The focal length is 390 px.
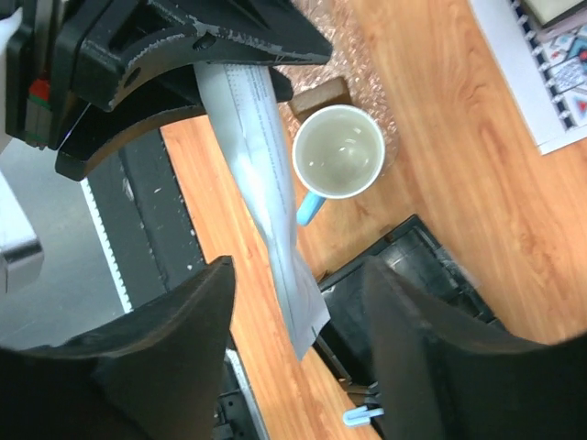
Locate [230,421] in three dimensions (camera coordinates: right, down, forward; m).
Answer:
(-0.079, 0.254, 0.497)

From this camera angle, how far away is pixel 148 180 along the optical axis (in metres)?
0.51

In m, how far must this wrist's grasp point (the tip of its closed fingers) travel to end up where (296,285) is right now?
0.02

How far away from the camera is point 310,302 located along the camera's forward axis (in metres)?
0.18

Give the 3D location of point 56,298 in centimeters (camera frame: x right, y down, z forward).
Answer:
(-32.6, 10.8, 54.4)

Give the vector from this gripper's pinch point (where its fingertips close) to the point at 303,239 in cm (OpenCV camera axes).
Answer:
(1.5, 0.6, 32.2)

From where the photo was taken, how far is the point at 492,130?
0.42 meters

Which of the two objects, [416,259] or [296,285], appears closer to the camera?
[296,285]

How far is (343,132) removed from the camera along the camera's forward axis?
0.38 m

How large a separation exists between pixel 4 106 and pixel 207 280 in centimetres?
8.5

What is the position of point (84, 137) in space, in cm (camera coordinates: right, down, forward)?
(-7.9, -3.1, 14.9)

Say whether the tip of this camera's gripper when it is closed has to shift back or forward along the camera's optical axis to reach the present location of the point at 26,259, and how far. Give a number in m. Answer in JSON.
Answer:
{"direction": "back", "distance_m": 0.049}

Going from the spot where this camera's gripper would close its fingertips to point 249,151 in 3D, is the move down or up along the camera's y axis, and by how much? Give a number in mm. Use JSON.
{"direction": "up", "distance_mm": 45}

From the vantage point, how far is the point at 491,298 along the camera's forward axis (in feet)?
1.41

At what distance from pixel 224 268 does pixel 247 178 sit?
4.8 centimetres

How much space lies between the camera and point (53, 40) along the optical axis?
11.3 cm

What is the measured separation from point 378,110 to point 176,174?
259 mm

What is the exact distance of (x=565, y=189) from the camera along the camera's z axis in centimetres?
40.9

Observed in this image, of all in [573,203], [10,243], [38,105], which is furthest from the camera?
[573,203]

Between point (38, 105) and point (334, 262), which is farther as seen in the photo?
point (334, 262)

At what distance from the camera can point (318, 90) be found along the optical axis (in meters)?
0.38

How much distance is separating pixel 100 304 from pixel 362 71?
1.469 feet

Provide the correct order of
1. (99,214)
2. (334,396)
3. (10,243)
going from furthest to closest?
1. (99,214)
2. (334,396)
3. (10,243)

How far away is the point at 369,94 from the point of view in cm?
44.5

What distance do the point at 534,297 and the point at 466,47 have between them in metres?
0.28

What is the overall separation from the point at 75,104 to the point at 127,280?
1.407ft
